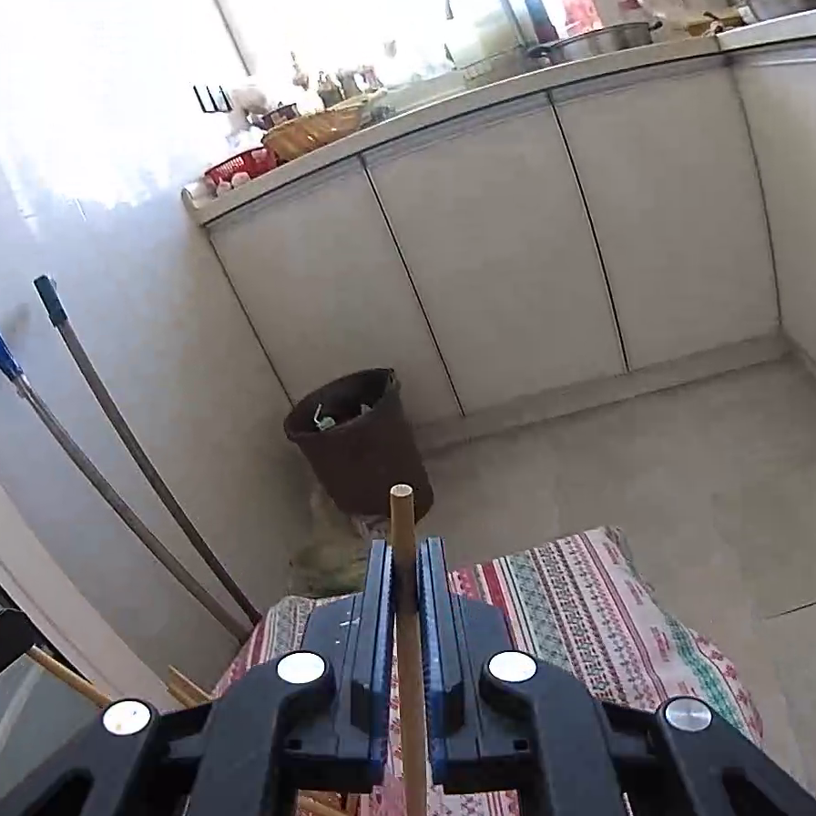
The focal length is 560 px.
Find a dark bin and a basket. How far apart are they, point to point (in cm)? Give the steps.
Dark bin: at (368, 454), depth ≈ 107.3 cm
Basket: at (317, 129), depth ≈ 110.2 cm
Gap in the image plane ≈ 71.3 cm
Depth gap = 110.2 - 107.3 = 2.9 cm
Total distance = √(gap in the image plane² + depth gap²) = √(71.3² + 2.9²) = 71.4 cm
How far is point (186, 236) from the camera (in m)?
1.089
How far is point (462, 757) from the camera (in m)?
0.063
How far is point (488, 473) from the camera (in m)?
1.242
